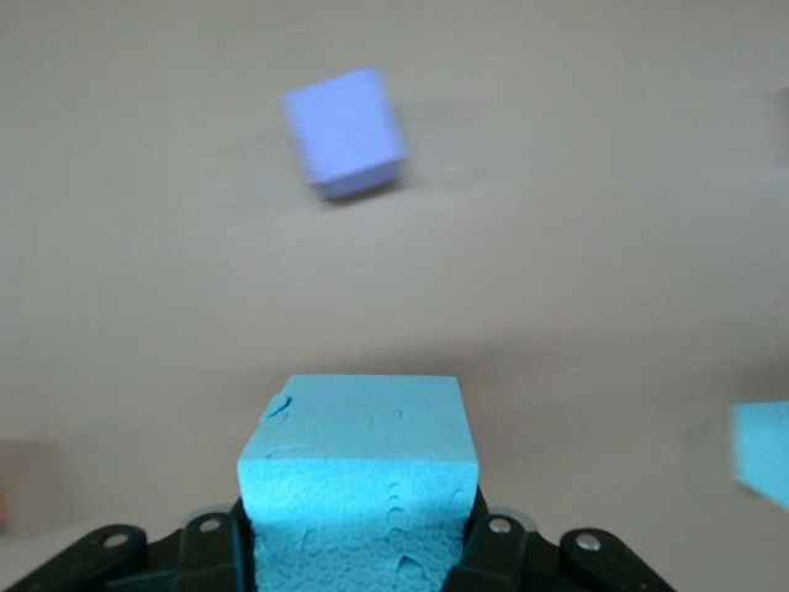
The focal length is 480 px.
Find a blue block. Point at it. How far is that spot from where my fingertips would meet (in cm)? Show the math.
Where the fingertips would meet: at (368, 482), depth ≈ 16.4 cm
Blue block: at (360, 469), depth ≈ 11.9 cm
Ahead = object depth - fingertip depth = 11.9 - 16.4 = -4.5 cm
Right of the fingertips ≈ 0.1 cm
Down from the fingertips ≈ -2.0 cm
Distance = √(ahead² + right² + down²) = √((-4.5)² + 0.1² + (-2.0)²) = 4.9 cm
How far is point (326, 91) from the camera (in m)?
0.28
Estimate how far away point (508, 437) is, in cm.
36.8
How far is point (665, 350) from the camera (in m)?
0.37
